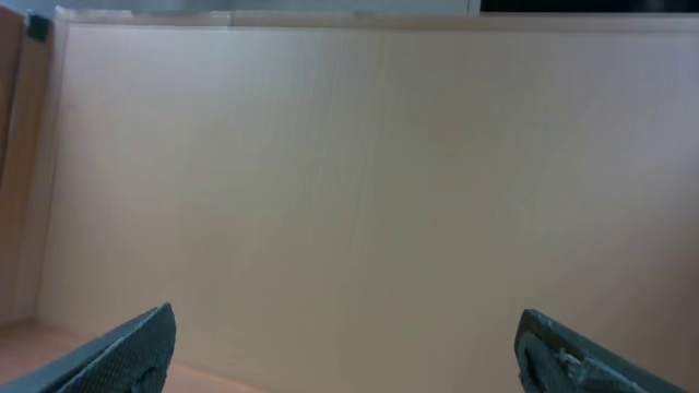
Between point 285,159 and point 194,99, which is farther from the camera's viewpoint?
point 194,99

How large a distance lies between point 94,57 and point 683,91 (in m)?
1.22

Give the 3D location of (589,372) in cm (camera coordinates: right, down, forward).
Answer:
(4.7, 3.4, 6.7)

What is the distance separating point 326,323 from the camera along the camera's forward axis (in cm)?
68.4

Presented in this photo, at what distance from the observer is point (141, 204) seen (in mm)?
822

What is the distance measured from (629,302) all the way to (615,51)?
15.89 inches

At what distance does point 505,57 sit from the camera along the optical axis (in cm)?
61.9

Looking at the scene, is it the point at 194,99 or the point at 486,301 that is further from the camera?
the point at 194,99

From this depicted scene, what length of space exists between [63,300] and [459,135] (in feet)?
3.30

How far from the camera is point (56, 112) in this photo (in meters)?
0.91

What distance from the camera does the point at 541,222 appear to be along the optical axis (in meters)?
0.59

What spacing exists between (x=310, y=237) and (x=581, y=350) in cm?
64.4

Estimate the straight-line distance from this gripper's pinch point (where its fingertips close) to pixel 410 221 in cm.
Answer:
56.7

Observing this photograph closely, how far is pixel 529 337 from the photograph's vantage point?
0.09 metres

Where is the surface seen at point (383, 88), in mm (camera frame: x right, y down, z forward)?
(72, -203, 677)

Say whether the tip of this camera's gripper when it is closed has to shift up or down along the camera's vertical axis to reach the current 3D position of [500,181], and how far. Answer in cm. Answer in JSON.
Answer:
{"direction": "up", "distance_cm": 5.8}

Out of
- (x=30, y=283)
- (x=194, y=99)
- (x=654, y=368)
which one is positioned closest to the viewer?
(x=654, y=368)

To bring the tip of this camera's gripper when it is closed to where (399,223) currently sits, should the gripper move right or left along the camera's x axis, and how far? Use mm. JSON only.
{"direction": "right", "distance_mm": 98}

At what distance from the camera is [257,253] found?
0.73 meters

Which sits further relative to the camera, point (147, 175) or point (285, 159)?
point (147, 175)

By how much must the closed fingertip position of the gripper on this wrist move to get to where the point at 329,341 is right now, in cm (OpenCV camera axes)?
(-3.2, 24.6, 58.6)

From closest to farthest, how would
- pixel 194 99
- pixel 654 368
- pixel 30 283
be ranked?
pixel 654 368
pixel 194 99
pixel 30 283

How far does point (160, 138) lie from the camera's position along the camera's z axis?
0.82 meters

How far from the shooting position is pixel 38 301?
893 mm

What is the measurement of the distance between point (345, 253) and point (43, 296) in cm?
81.1

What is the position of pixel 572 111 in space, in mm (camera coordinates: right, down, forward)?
(378, -139, 585)

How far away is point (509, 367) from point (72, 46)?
1.23 meters
